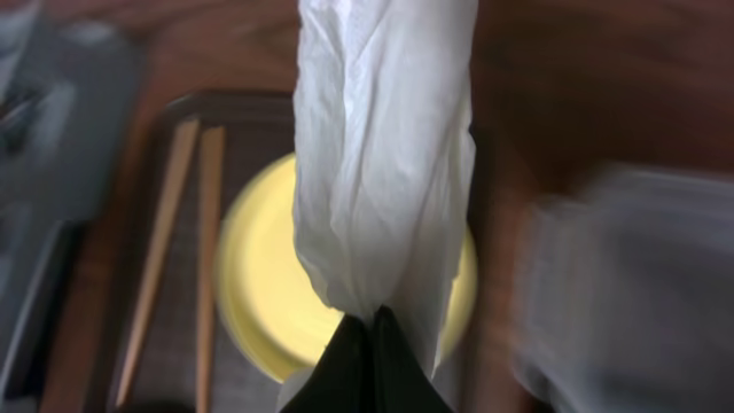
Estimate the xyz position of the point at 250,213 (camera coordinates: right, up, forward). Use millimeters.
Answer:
(-92, -8, 302)

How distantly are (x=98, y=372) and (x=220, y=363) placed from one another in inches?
4.31

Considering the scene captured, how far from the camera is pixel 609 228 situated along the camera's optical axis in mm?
270

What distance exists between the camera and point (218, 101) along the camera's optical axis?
1.091ft

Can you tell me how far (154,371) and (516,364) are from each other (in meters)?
0.28

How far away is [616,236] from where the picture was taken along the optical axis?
269 millimetres

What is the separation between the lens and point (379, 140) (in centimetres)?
11.4

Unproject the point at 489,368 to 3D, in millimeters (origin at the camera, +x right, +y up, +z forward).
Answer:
(90, -118, 267)

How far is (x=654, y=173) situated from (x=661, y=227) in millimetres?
41

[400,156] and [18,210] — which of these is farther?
[18,210]

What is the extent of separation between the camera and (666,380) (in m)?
0.25

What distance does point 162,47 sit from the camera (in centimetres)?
35.8

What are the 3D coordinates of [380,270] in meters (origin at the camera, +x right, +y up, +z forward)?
(0.005, -0.019, 0.108)

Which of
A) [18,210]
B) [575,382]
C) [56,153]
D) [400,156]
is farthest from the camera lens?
[56,153]

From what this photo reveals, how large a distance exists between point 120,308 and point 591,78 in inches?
17.01

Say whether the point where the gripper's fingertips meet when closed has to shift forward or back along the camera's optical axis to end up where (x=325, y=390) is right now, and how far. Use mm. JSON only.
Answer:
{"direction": "back", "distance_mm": 35}

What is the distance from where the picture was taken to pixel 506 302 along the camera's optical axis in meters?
0.27

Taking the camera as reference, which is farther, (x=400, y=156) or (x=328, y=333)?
(x=328, y=333)

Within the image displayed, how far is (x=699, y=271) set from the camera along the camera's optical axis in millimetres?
256

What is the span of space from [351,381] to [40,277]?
355 mm

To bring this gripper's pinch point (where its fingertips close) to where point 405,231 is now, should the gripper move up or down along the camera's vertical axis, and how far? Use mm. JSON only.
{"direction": "up", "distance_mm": 27}

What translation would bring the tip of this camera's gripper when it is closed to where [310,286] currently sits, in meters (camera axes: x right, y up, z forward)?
(-0.042, -0.029, 0.198)

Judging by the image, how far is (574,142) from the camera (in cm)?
28.7

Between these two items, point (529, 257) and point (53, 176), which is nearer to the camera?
point (529, 257)

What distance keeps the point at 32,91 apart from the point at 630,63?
46.0 centimetres

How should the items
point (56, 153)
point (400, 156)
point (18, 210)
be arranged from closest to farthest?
point (400, 156), point (18, 210), point (56, 153)

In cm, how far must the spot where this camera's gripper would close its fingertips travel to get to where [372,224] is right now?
3.3
